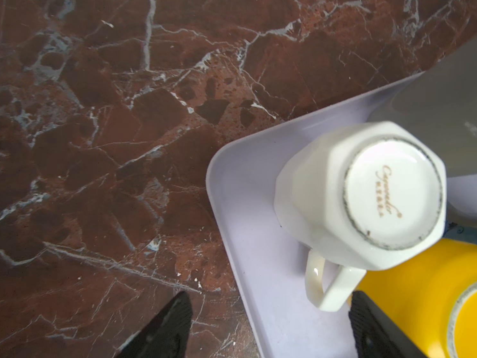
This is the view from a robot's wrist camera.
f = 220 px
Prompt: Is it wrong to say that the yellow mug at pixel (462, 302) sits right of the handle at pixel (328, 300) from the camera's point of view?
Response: no

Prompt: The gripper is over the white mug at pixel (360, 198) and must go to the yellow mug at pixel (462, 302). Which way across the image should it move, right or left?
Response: right

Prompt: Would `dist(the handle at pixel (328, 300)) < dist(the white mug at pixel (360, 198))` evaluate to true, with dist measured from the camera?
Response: no

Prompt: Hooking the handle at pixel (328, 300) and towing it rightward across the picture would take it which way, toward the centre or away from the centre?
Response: away from the centre

